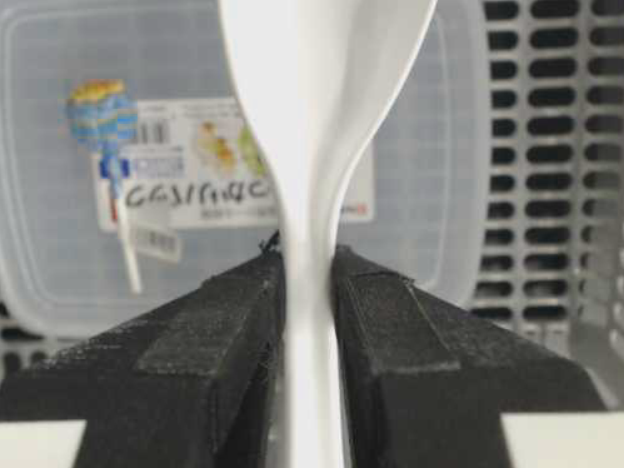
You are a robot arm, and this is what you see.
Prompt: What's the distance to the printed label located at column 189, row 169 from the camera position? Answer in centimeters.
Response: 32.9 centimetres

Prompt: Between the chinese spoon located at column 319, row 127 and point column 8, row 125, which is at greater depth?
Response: point column 8, row 125

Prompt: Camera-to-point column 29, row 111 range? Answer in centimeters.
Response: 32.1 centimetres

